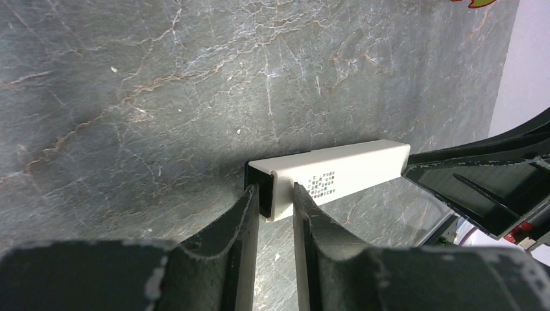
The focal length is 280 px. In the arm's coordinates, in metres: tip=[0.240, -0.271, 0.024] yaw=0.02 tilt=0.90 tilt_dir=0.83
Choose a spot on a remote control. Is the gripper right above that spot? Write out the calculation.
Remote control: pixel (350, 170)
Going straight down, the gripper lands at: (275, 192)
Error right in the image: about 0.059 m
Error up in the image: about 0.002 m
Image right, in the arm's axes = (cos(yaw), sin(yaw)) = (cos(0.02), sin(0.02)) = (1.000, 0.020)
Image up, in the arm's axes = (-sin(yaw), cos(yaw)) = (-0.020, 1.000)
Move = error right * image right + error up * image up = 0.059 * (1.000, 0.020) + 0.002 * (-0.020, 1.000) = (0.059, 0.003) m
Target = tip + move = (0.240, -0.271) + (0.059, 0.003) = (0.299, -0.268) m
Distance to move = sqrt(0.059^2 + 0.003^2) = 0.059 m
Lined up (within 0.02 m)? 0.059 >= 0.02, so no
